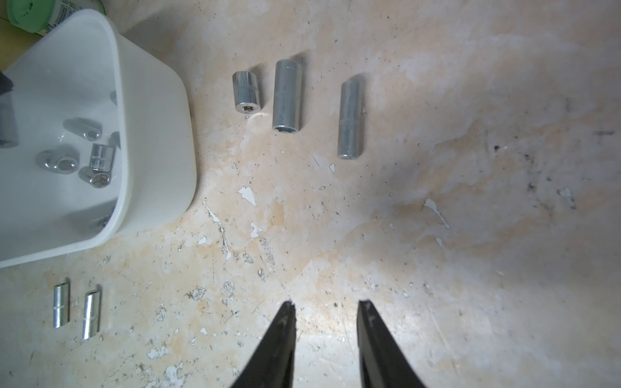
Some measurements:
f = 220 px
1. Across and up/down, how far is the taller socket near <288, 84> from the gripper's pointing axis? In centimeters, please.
Left by 2.4 cm and up by 8.1 cm.
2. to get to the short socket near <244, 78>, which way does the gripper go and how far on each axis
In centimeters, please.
Left by 6.0 cm, up by 8.4 cm and forward by 12.4 cm.
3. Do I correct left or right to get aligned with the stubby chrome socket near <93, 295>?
Left.
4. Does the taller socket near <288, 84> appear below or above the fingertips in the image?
Above.
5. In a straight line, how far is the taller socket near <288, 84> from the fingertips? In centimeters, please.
13.8 cm.
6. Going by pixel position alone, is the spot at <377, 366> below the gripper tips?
Yes.
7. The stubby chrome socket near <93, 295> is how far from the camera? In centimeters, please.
24.7 cm.
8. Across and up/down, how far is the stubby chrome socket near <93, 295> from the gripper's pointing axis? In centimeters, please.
Left by 25.8 cm and down by 12.3 cm.
